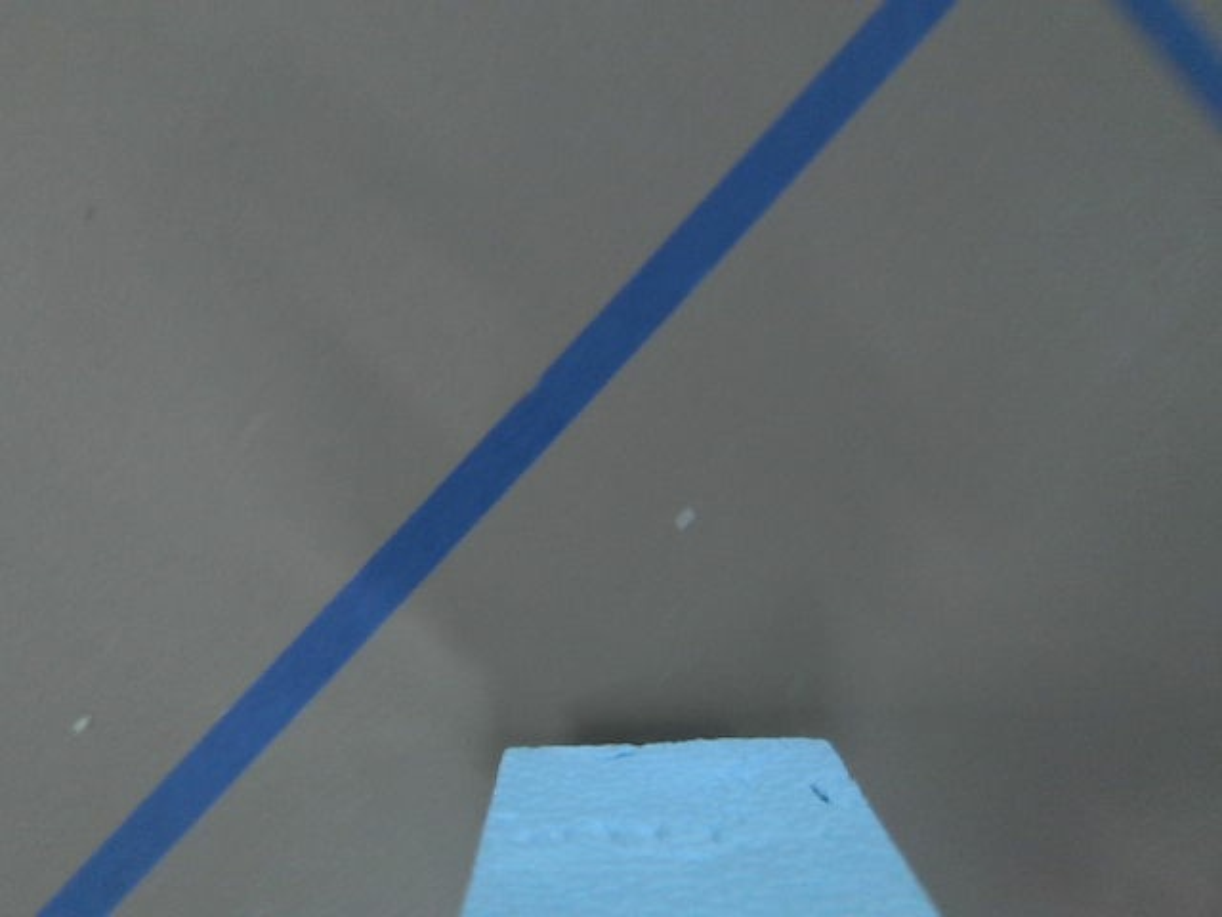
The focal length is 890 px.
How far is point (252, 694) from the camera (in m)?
0.163
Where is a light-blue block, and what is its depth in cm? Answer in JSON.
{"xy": [718, 826], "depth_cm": 12.8}
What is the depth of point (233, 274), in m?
0.156
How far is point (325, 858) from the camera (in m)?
0.167
